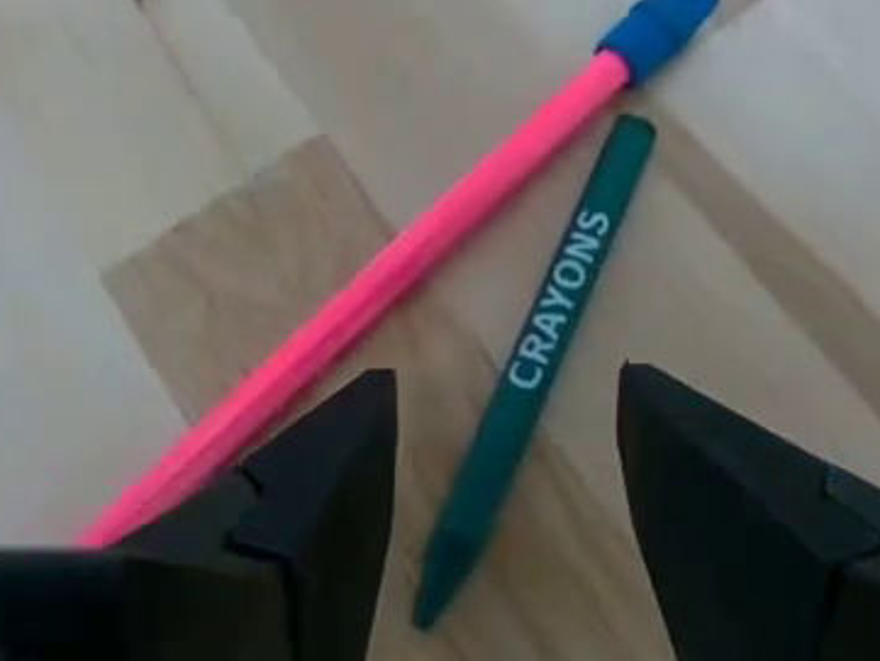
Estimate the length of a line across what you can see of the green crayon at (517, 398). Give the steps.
True size ≈ 8.8 cm
Opposite edges: (421, 628), (636, 118)
Apparent size = √((636 - 421)² + (628 - 118)²) = 553 px
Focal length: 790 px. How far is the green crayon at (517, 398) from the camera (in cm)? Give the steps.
Distance from the camera = focal length · true size / apparent size = 790 · 8.8 / 553 = 12.6 cm
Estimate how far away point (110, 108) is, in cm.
14.7
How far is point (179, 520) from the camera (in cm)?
6.4
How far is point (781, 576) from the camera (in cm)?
6.5
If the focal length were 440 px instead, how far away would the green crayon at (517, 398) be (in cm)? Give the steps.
Distance from the camera = focal length · true size / apparent size = 440 · 8.8 / 553 = 7.0 cm
